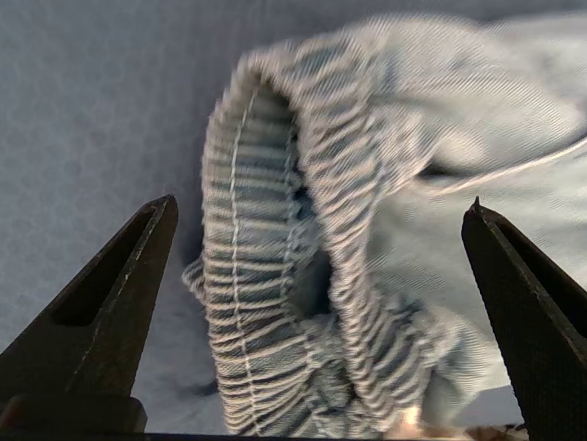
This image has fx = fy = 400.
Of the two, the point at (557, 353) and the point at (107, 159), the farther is the point at (107, 159).
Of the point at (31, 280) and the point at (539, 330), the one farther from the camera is the point at (31, 280).
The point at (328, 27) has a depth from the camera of 182 millimeters.
